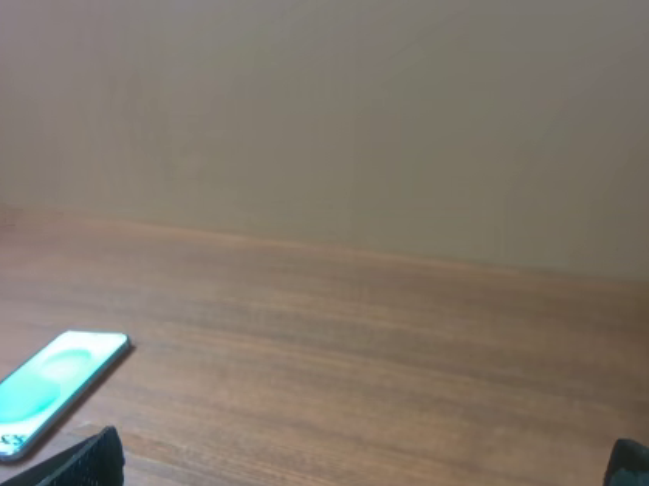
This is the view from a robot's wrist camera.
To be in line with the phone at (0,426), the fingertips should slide 25.5 centimeters left.
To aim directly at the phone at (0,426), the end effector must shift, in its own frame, down.
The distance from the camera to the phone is 34.5 centimeters.
